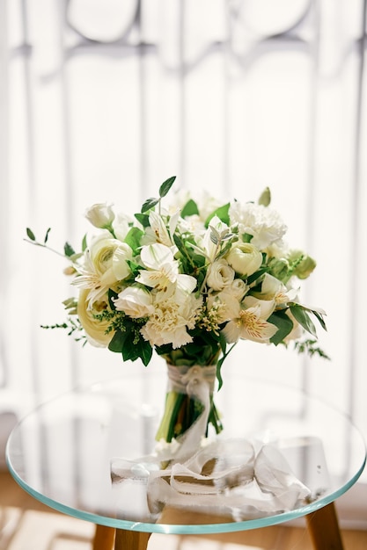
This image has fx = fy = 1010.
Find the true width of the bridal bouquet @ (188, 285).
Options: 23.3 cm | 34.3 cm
34.3 cm
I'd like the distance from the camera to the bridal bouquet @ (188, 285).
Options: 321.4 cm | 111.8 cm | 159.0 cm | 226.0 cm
111.8 cm
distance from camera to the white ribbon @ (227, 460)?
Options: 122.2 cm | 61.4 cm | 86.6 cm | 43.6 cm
122.2 cm
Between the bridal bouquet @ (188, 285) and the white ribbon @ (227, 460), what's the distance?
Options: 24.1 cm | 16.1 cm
24.1 cm
